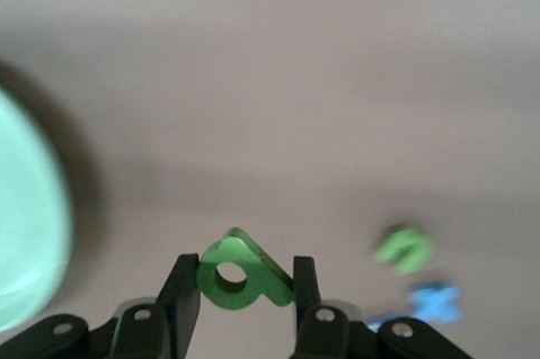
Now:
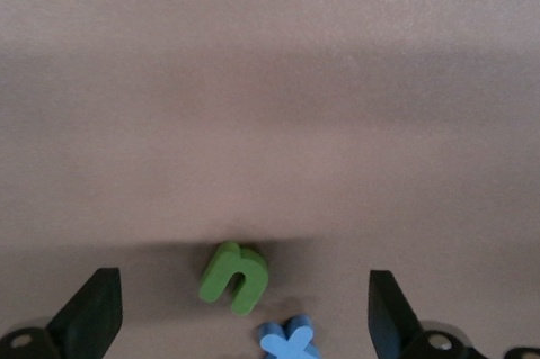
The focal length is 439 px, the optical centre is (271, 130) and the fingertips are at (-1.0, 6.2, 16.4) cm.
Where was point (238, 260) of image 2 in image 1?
[411, 236]
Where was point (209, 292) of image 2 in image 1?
[382, 255]
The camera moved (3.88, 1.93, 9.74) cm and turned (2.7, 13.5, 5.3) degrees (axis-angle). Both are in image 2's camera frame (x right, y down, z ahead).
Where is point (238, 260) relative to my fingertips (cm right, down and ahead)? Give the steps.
Same point in image 1: (411, 236)
Lens distortion: small
Without the rotation = (411, 236) rotated by (-2.7, -13.5, -5.3) degrees = (314, 244)
Shift in x = 314 − 238 = 76 px
Pixels from centre = 314 − 271 = 43 px
Depth = (focal length × move right − pixels from centre × move ahead) / shift = (439 × 3.88 − 43 × 9.74) / 76 = (1703.32 − 418.82) / 76 = 1284.5 / 76 = 16.9 cm
Right of the camera = (x − centre x) × depth / focal length = (238 − 271) × 16.9 / 439 = -1.3 cm
Down from the camera = (y − centre y) × depth / focal length = (260 − 130) × 16.9 / 439 = 5.0 cm
From the fingertips = (right, down, depth) − fingertips = (-1.3, 5.0, 16.9) − (-1.0, 6.2, 16.4) = (-0.3, -1.2, 0.5) cm
Would closing now pinch that exact spot? maybe
